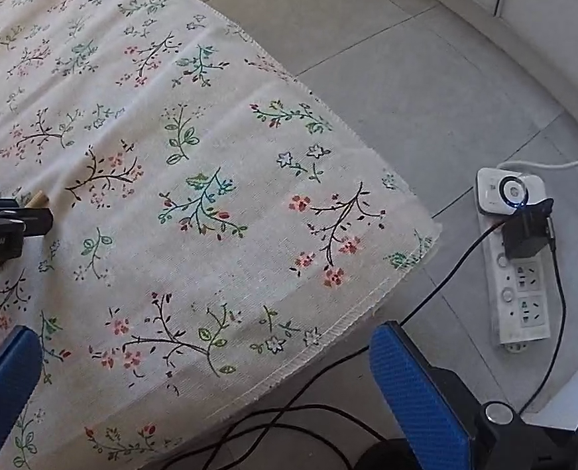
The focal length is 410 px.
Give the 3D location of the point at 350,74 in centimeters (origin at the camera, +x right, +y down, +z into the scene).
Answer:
(10.3, -24.3, 59.2)

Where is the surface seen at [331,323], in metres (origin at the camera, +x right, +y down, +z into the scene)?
(0.022, 0.043, 0.199)

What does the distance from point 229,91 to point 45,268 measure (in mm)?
168

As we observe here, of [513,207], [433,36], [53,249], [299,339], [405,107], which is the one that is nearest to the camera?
[299,339]

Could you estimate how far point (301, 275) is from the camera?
206mm

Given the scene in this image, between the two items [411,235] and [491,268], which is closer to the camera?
[411,235]

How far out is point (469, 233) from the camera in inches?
18.88

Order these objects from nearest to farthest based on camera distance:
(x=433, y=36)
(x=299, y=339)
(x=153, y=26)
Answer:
(x=299, y=339) → (x=153, y=26) → (x=433, y=36)

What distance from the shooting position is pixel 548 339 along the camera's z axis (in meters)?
0.42

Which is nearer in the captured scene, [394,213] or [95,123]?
[394,213]

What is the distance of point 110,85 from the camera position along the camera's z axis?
0.28 metres

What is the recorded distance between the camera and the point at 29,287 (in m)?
0.22

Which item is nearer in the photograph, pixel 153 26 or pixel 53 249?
pixel 53 249

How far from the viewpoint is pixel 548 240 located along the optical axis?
362 millimetres

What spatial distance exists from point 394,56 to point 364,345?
1.444 ft

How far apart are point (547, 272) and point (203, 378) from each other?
0.42 metres

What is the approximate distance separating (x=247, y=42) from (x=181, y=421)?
0.888 feet

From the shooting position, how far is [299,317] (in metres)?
0.20

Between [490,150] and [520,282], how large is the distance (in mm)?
197

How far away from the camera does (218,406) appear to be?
0.19m

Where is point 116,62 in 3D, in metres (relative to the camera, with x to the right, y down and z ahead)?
(-0.136, -0.141, 0.288)

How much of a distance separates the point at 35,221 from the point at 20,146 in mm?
98

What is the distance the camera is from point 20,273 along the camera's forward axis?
22.5 cm
